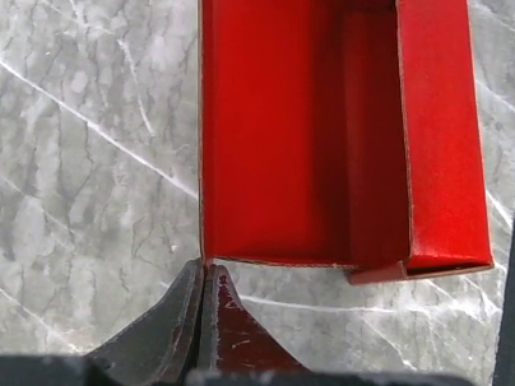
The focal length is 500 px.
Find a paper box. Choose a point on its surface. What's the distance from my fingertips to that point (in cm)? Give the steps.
Where the fingertips would meet: at (209, 276), depth ≈ 14.9 cm
Paper box: at (339, 153), depth ≈ 20.7 cm
Forward = object depth - fingertip depth = 20.7 - 14.9 = 5.8 cm
Right of the fingertips ≈ 5.2 cm
Down from the fingertips ≈ -4.4 cm
Total distance = √(forward² + right² + down²) = √(5.8² + 5.2² + (-4.4)²) = 8.9 cm
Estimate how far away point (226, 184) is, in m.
0.172
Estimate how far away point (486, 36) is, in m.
0.241
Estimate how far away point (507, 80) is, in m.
0.239
